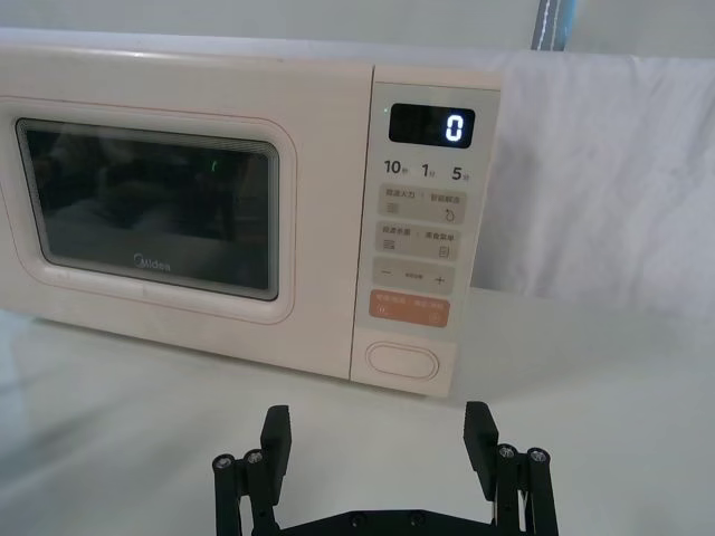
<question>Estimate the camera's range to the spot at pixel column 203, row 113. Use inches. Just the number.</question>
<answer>12.1</answer>
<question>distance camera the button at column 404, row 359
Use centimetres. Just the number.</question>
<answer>34.5</answer>
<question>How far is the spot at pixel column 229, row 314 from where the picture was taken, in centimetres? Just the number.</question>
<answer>36.6</answer>
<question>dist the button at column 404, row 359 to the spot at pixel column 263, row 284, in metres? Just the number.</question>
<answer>0.127</answer>
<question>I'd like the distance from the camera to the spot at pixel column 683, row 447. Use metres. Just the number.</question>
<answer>0.341</answer>
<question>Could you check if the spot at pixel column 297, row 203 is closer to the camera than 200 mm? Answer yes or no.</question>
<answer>no</answer>
